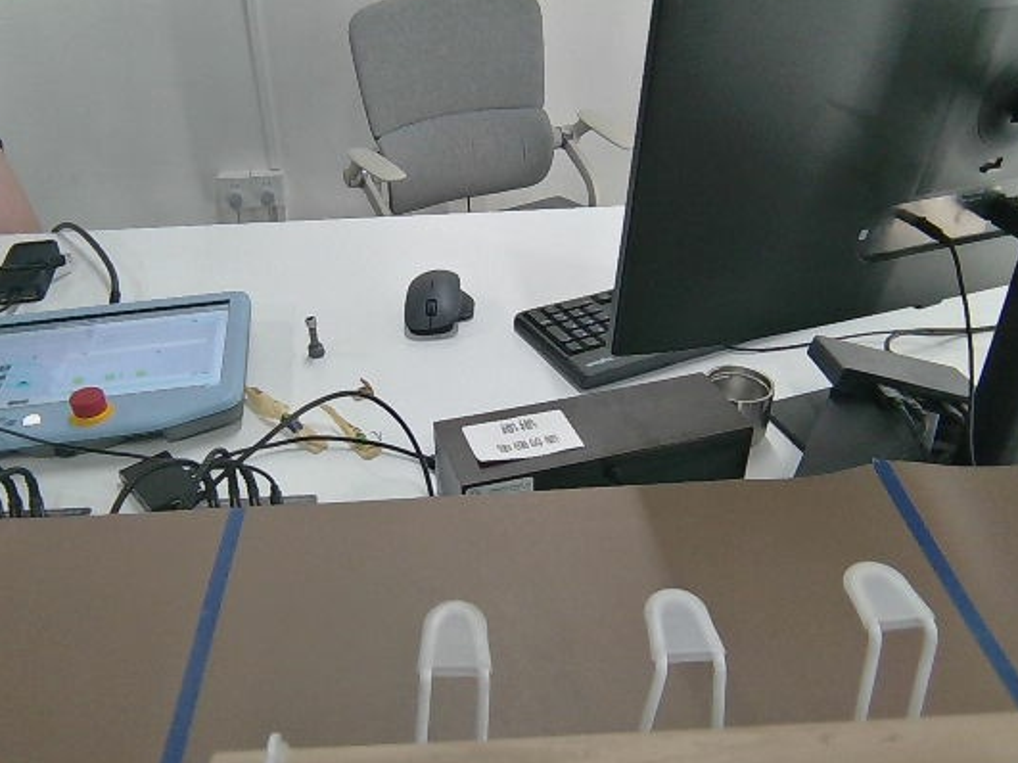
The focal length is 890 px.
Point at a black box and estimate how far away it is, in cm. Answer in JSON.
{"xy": [670, 428], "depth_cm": 66.3}
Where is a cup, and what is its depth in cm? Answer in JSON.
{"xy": [746, 388], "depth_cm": 74.1}
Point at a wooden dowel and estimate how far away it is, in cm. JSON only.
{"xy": [1001, 742], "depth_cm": 20.4}
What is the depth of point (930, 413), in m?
0.710
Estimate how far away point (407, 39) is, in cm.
186.6
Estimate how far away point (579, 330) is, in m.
0.878
